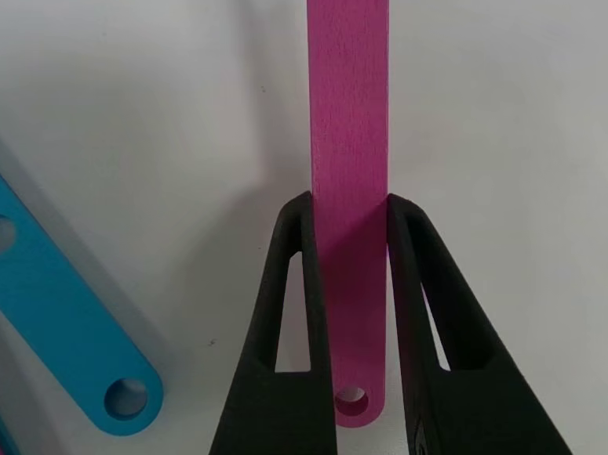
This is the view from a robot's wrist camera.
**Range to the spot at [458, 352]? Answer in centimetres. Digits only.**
9.3

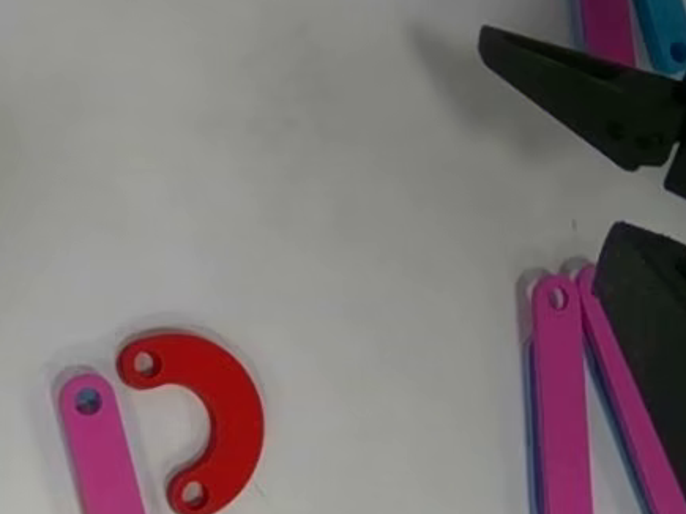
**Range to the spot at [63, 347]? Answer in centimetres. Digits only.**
35.3

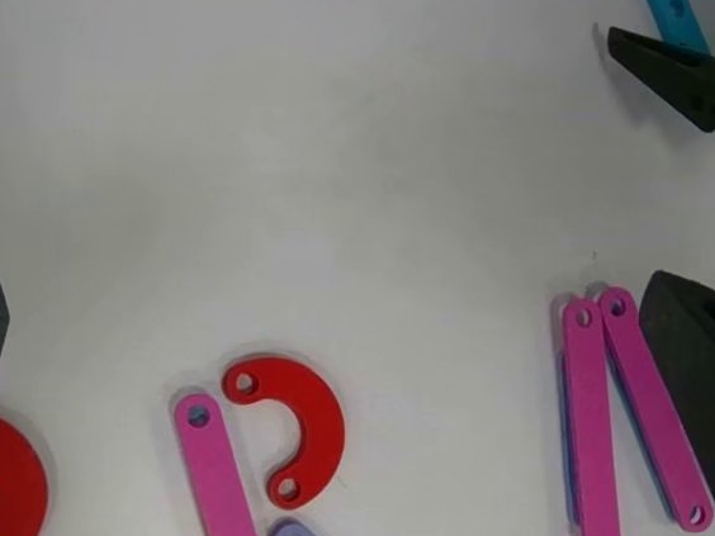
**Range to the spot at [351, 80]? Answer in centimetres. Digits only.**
39.4

